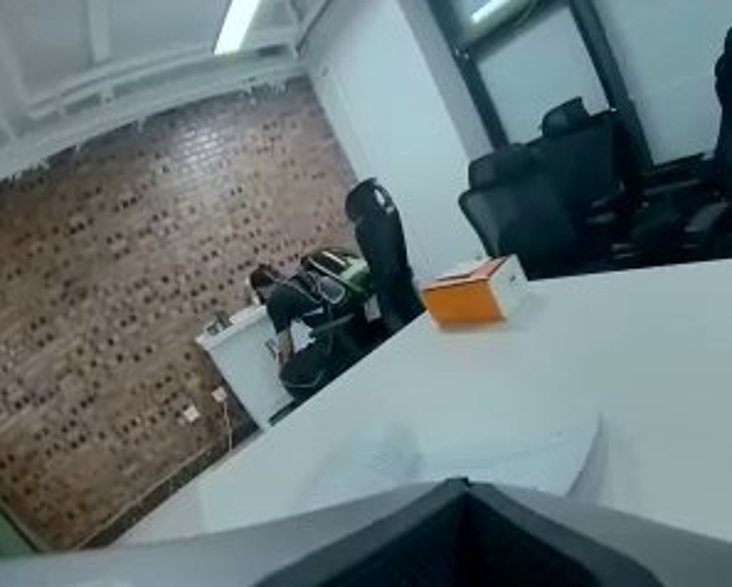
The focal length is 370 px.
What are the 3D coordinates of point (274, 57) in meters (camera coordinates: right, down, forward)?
(-0.847, -1.935, 2.895)

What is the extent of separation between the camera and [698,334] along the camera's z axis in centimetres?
24.1

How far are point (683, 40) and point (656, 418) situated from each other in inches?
80.62

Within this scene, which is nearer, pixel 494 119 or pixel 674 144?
pixel 674 144

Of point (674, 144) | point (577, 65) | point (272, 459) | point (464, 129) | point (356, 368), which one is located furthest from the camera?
point (464, 129)

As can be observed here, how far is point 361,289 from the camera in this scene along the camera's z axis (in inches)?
68.50

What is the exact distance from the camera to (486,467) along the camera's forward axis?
26.4cm

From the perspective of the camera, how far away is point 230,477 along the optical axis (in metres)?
0.501

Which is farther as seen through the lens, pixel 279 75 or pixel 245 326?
pixel 279 75

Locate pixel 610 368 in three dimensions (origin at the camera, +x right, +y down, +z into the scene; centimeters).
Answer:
(21.5, 7.0, 28.0)

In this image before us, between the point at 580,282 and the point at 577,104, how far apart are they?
167.2cm

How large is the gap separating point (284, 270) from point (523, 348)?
105.85 inches

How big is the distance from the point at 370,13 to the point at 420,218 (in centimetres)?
152.5

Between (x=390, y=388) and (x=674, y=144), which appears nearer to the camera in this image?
(x=390, y=388)

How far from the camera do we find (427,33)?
2.095 m

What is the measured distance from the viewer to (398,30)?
6.971ft

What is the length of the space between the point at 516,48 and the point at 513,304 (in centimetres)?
213.2

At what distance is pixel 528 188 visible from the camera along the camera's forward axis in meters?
1.525

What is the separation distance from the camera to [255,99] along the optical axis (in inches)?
114.56

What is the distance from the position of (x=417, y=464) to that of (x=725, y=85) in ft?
4.204

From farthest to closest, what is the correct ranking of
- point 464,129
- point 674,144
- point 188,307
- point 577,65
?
point 188,307
point 464,129
point 577,65
point 674,144

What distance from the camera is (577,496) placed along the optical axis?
0.630 feet

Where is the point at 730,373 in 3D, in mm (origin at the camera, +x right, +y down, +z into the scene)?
(264, 62, 185)
